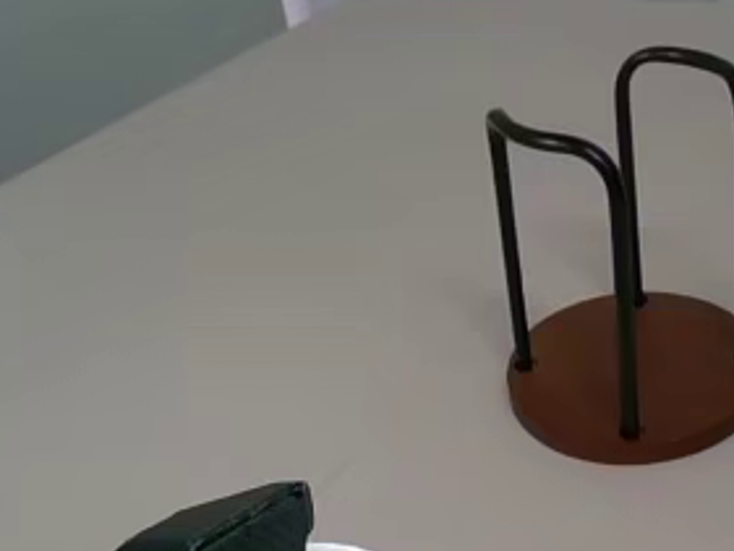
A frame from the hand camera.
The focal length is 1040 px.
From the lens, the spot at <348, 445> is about 39.5 cm away.
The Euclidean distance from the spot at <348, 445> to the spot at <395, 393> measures 3.2 cm.
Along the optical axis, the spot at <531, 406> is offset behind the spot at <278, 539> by 28.8 cm.
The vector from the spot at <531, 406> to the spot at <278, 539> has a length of 29.7 cm.
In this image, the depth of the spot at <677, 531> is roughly 32.4 cm.
